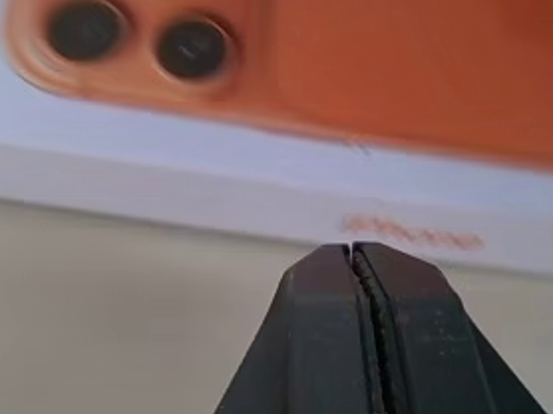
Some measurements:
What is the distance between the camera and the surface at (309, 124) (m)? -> The estimated depth of the surface at (309, 124) from the camera is 0.149m.
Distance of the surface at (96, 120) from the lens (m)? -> From the lens, the surface at (96, 120) is about 0.140m away.
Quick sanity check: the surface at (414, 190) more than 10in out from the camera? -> no
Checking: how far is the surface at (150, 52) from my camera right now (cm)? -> The distance from the camera to the surface at (150, 52) is 14.7cm.
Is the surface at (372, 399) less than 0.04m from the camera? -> no
